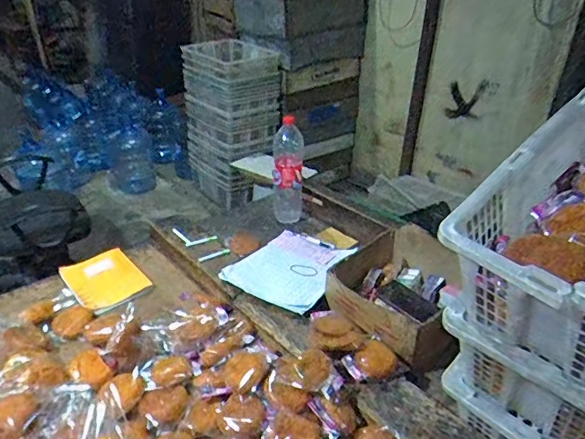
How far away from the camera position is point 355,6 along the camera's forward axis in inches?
99.39

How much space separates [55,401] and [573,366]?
0.765 m

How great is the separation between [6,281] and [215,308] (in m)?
1.561

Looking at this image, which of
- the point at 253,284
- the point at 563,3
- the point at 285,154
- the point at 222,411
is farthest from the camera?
the point at 563,3

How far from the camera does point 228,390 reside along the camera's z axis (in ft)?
2.619

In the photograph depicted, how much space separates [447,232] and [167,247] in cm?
91.2

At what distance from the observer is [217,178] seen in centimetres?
283.9

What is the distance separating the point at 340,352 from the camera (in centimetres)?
85.0

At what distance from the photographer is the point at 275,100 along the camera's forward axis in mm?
2642

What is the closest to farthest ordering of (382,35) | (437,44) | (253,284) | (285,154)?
1. (253,284)
2. (285,154)
3. (437,44)
4. (382,35)

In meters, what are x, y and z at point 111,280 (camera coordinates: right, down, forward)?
(-0.462, 0.156, 1.148)

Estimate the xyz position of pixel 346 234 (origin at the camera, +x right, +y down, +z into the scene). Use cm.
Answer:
(16.3, 4.5, 140.8)

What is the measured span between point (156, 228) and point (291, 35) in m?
1.683

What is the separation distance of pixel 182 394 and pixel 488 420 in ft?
1.635

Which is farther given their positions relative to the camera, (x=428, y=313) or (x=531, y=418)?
(x=428, y=313)

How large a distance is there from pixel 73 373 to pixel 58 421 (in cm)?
12.9

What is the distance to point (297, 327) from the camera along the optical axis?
942 millimetres

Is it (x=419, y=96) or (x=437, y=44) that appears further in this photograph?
(x=419, y=96)

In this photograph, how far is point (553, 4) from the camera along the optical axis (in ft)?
5.420

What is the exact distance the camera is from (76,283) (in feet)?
3.724

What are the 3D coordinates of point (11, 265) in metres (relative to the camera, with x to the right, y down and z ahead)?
(-1.251, 0.203, 1.976)

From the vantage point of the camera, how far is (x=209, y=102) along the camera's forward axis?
2696 millimetres
